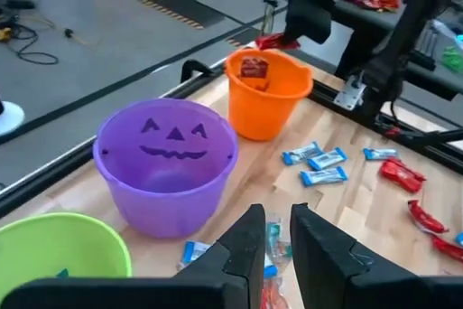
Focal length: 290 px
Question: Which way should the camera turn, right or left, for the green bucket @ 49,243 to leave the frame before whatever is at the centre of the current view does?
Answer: Right

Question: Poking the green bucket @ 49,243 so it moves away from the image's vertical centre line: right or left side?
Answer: Right

